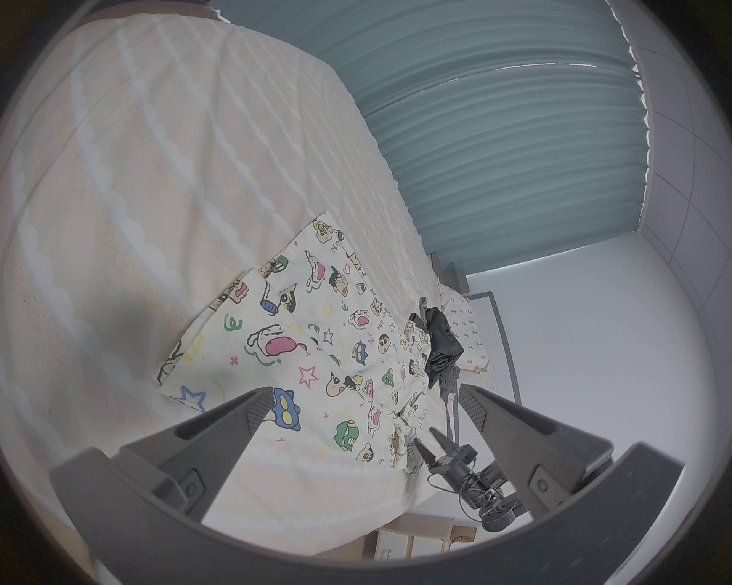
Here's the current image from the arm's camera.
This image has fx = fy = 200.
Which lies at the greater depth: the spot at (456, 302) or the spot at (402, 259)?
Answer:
The spot at (456, 302)
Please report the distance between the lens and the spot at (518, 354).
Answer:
118 centimetres
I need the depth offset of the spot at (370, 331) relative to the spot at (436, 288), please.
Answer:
-98 centimetres
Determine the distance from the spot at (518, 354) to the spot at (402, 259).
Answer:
123 centimetres
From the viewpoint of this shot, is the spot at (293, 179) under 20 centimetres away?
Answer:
Nope
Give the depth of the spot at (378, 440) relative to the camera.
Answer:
30 centimetres
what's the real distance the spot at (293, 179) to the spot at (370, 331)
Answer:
31 centimetres
